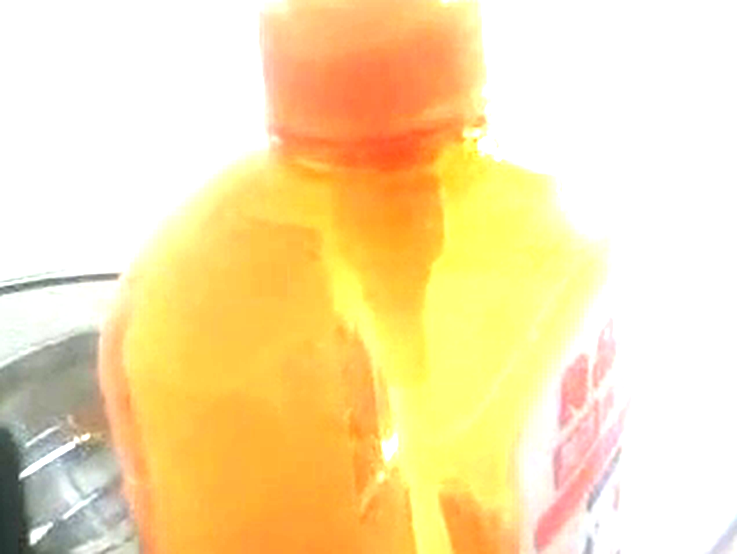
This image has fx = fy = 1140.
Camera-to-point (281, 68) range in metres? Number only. 0.163
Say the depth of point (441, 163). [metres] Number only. 0.166
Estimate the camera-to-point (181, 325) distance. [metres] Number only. 0.169
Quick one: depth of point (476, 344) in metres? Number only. 0.161
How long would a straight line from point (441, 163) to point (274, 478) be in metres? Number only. 0.052
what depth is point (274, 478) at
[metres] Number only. 0.167
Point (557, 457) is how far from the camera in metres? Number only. 0.167
